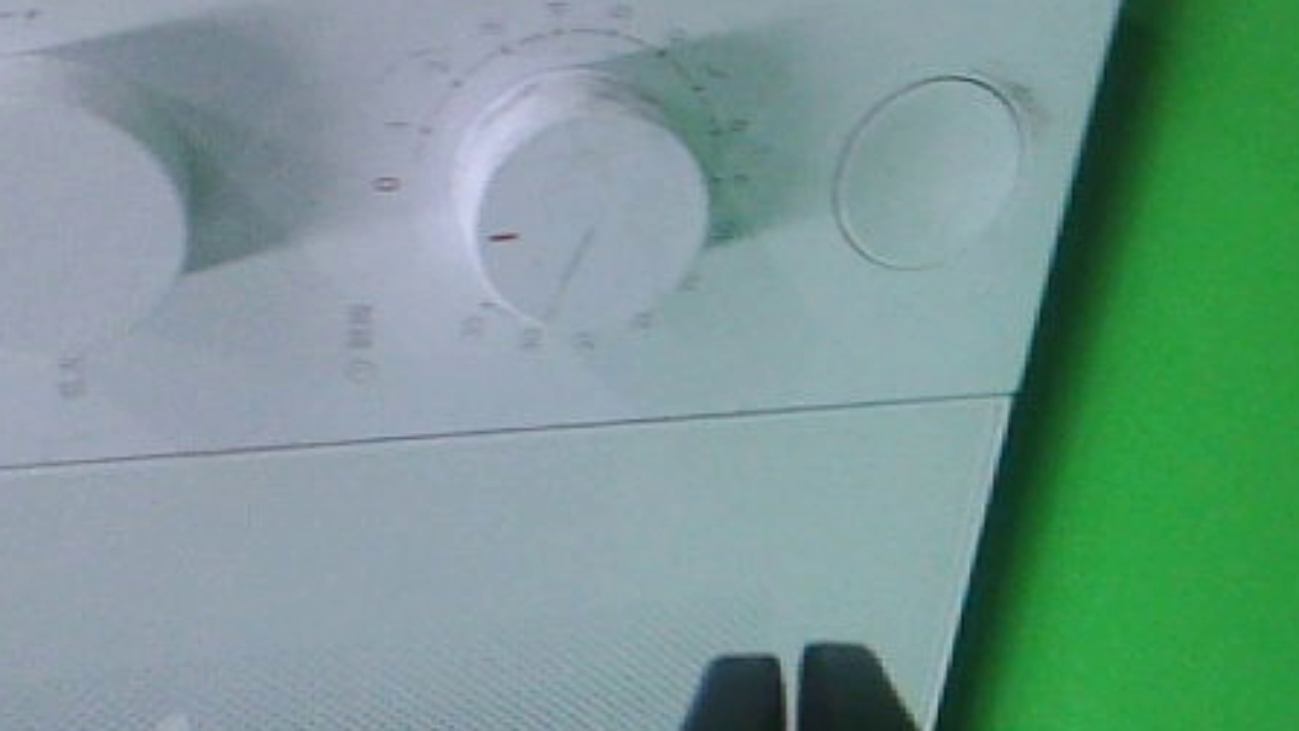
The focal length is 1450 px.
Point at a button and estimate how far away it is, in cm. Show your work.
Pixel: (930, 173)
Edges: (854, 246), (1003, 97)
Apparent size = √((1003 − 854)² + (246 − 97)²) = 211 px
Real size ≈ 3.5 cm
Depth = focal length × real size ÷ apparent size = 1450 × 3.5 ÷ 211 = 24.1 cm
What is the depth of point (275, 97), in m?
0.21
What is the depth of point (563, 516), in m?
0.26
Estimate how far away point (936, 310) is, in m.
0.26
